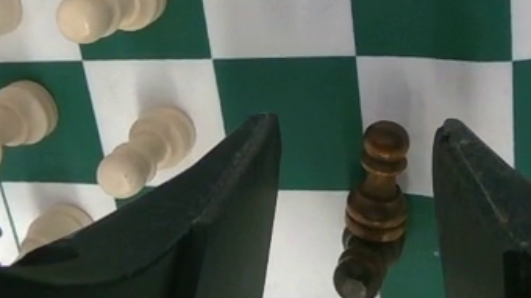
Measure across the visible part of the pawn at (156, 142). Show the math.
Physical size ≈ 2.9 cm
Edge pixels: (99, 182), (190, 119)
Size in pixels = √((190 - 99)² + (182 - 119)²) = 111 px
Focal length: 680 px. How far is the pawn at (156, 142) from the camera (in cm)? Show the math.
Distance from the camera = focal length × physical size / size in pixels = 680 × 2.9 / 111 = 17.8 cm
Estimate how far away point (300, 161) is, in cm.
17.5
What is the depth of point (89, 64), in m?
0.178
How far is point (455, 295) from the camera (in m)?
0.109
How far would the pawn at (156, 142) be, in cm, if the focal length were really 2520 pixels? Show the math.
Distance from the camera = focal length × physical size / size in pixels = 2520 × 2.9 / 111 = 65.8 cm
